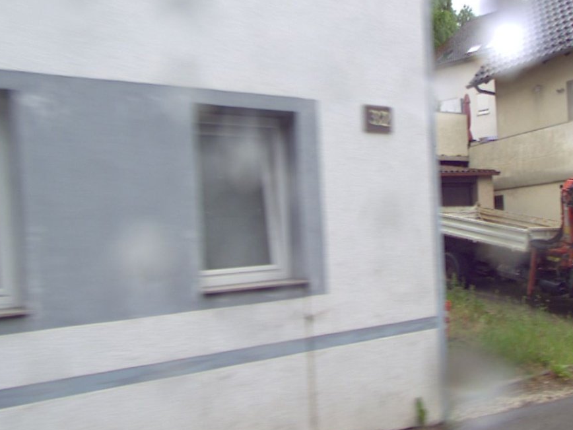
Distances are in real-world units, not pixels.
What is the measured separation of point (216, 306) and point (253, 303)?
11.5 inches

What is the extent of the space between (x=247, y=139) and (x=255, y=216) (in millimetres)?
603

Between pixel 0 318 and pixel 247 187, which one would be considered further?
pixel 247 187

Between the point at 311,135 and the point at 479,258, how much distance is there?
1017 centimetres

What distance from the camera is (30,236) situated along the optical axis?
150 inches

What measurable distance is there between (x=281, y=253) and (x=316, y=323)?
0.60 m

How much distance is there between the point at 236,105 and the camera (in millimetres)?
4703

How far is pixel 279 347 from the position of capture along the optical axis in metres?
4.68

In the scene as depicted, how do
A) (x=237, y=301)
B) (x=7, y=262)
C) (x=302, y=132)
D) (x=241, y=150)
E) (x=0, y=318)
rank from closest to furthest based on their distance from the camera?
(x=0, y=318) < (x=7, y=262) < (x=237, y=301) < (x=302, y=132) < (x=241, y=150)

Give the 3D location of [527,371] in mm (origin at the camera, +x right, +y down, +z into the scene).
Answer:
(2717, 1691, 7130)

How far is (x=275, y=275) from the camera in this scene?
16.4 feet

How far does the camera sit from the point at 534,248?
11.8 m

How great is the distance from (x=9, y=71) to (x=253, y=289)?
199 cm

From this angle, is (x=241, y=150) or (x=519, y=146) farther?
(x=519, y=146)

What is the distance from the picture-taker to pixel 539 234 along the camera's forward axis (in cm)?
1192

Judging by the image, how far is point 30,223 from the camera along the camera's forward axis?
3.83 meters

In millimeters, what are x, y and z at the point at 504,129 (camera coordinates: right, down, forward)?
(6583, -2463, 19650)

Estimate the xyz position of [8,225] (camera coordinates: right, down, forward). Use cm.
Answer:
(-164, 7, 399)

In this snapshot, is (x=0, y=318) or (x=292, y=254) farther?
(x=292, y=254)

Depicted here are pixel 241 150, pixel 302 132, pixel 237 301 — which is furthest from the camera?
pixel 241 150

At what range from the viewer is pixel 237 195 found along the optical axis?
5.22 metres

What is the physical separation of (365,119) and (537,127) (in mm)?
13122

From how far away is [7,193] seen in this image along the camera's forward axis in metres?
4.02
